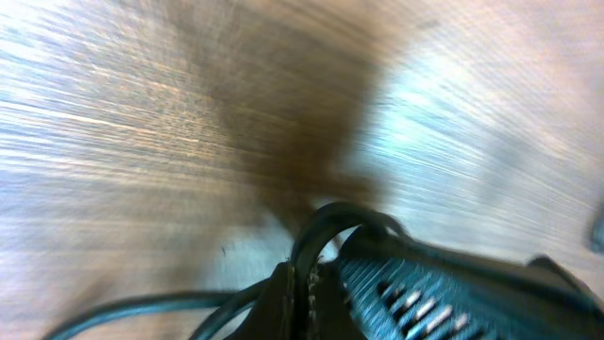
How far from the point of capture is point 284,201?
0.131 m

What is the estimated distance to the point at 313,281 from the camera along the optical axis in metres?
0.081

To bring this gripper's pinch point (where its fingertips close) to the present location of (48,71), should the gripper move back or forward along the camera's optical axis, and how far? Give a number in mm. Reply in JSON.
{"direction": "back", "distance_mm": 17}

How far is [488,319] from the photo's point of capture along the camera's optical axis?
8.7cm

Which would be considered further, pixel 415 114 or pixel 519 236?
pixel 519 236

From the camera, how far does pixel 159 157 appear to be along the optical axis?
10.0cm

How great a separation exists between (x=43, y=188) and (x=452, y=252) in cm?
13.2

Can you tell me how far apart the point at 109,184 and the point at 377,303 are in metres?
0.096

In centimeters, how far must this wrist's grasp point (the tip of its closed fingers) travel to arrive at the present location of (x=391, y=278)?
3.0

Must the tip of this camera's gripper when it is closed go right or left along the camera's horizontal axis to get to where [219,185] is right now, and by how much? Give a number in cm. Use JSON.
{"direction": "left", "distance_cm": 3.0}

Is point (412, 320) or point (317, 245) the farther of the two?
point (317, 245)

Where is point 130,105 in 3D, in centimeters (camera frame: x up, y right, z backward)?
(1.9, -5.1, -9.0)

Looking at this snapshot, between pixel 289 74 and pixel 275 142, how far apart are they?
0.084ft

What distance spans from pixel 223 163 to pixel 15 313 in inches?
3.30

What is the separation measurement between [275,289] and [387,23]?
0.338 feet

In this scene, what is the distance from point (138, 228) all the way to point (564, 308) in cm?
13.9

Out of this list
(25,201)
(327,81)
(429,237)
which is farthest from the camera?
(429,237)

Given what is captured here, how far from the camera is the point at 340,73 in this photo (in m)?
0.117

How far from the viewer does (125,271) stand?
11.2 centimetres

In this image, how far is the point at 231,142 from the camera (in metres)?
0.109

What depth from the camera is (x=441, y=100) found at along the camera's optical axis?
148 millimetres

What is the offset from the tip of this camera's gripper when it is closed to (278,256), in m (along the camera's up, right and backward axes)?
(-0.006, -0.010, -0.049)

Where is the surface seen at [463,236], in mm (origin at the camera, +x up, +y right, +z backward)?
(-47, 115, -218)

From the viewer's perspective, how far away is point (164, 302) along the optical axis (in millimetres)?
126

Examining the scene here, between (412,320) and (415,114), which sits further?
(415,114)

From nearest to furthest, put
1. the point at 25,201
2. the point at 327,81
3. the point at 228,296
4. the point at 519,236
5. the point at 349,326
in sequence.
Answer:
1. the point at 349,326
2. the point at 25,201
3. the point at 327,81
4. the point at 228,296
5. the point at 519,236

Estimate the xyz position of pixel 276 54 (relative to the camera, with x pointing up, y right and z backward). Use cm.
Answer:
(3.9, -0.9, -10.3)
